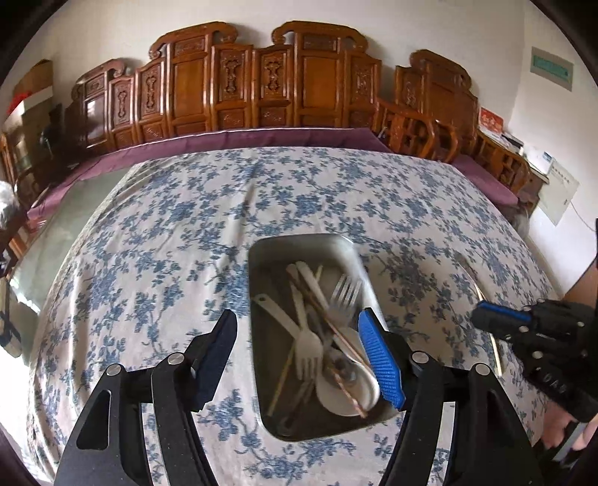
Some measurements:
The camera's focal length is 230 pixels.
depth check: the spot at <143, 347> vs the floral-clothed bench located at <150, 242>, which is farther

the floral-clothed bench located at <150, 242>

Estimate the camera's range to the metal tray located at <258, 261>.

263 mm

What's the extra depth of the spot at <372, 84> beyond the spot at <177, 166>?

471 mm

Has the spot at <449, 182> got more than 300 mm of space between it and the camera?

yes

